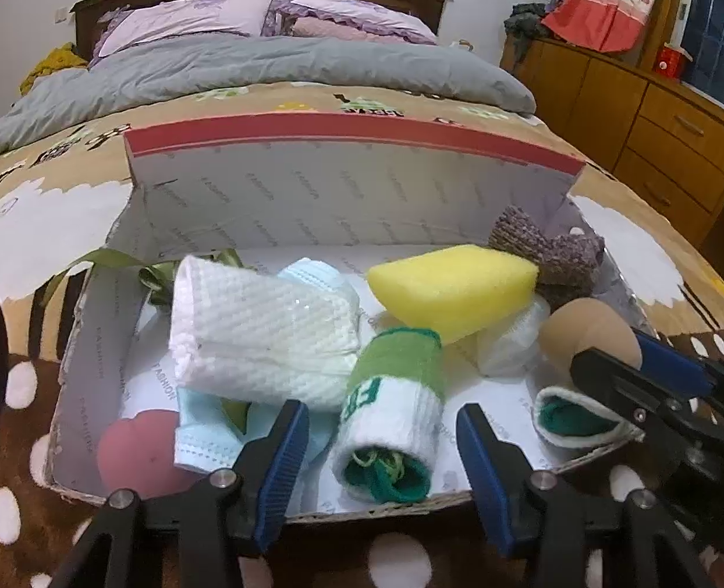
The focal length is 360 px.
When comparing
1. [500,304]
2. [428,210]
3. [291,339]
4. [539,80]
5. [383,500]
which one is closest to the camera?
[383,500]

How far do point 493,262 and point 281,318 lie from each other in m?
0.10

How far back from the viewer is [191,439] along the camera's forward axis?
9.8 cm

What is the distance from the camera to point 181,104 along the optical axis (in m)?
0.57

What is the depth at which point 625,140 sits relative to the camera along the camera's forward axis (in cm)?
110.8

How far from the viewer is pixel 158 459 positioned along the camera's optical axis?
10.0 cm

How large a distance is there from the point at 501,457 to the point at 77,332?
162 millimetres

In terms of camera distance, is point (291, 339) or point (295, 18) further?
point (295, 18)

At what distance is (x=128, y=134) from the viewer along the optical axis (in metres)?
0.14

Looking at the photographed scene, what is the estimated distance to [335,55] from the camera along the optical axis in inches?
28.06

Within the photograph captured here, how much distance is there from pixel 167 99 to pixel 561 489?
89.6cm

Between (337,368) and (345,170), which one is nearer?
(337,368)

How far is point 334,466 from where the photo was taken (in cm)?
10.7

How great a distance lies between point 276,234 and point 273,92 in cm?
57.0

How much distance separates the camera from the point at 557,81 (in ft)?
4.63

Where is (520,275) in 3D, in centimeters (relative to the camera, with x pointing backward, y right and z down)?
(-15.7, 7.4, -1.0)

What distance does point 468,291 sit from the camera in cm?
14.6

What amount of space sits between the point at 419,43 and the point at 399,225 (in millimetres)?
1396

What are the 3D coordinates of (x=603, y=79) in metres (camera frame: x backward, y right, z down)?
(-1.128, 1.076, -1.011)

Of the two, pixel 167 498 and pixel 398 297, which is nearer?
pixel 167 498

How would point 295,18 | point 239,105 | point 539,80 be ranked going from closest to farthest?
point 239,105, point 295,18, point 539,80

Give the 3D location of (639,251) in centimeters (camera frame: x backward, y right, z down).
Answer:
(-32.8, 32.7, -5.8)

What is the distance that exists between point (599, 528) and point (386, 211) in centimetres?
19.9
